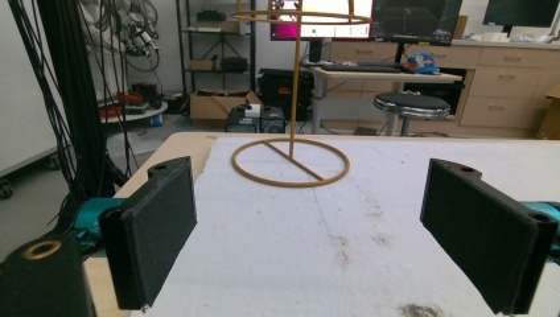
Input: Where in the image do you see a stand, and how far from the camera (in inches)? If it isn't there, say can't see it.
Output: (x=293, y=118), 15 inches
